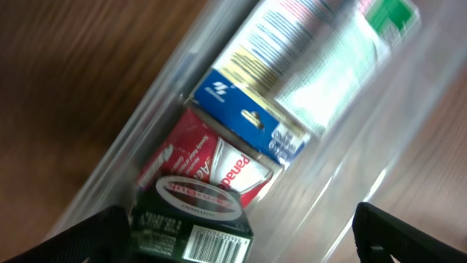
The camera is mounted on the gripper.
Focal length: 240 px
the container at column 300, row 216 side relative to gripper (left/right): right
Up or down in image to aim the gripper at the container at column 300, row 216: down
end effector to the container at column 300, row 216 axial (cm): 10.5
